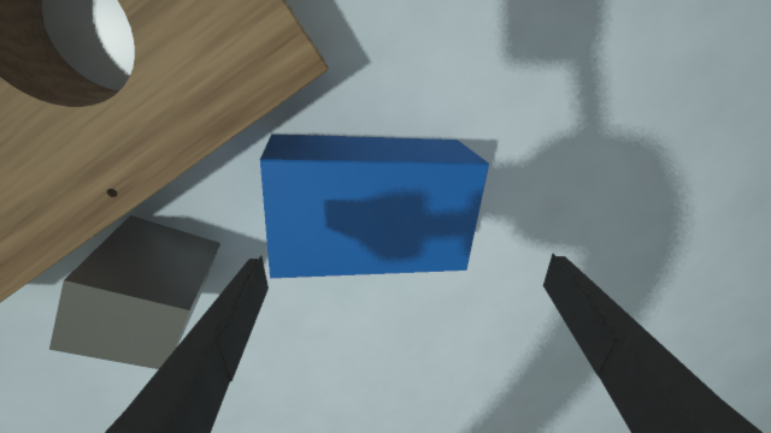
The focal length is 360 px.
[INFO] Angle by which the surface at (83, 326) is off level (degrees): 0°
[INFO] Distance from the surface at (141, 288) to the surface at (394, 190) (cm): 12 centimetres
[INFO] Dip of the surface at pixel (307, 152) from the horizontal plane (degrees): 90°
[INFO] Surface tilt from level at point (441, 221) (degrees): 0°
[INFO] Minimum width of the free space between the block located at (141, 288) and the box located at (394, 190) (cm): 3 centimetres
